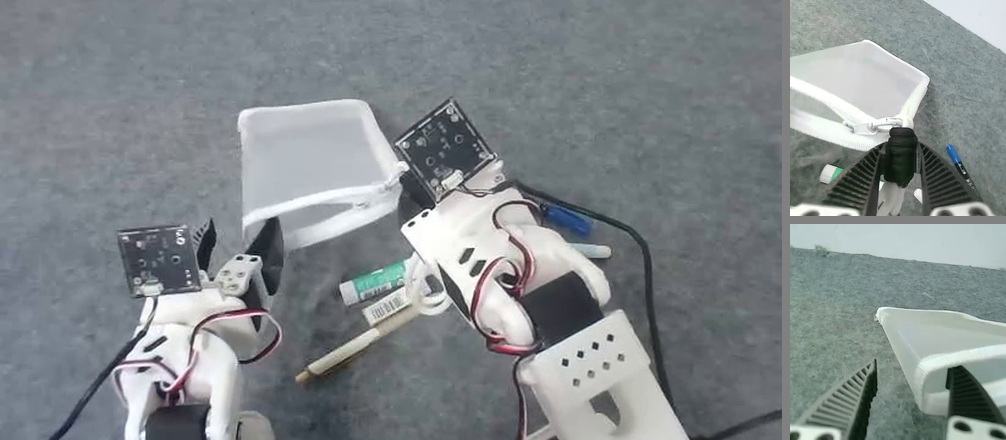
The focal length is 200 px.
- Distance (the blue-capped plastic pen @ <960, 166>, the point at <902, 173>) (centimetres): 16.3
- distance camera to the point at <932, 10> (centimetres): 41.2
- lens-to-blue-capped plastic pen @ <960, 166> distance (centimetres): 26.2
- measured depth of the point at <856, 163> (centimetres): 10.5
- distance the point at <944, 72> to the point at <937, 122> (centimetres): 9.6
- the point at <794, 189> range from camera (centimetres): 23.4
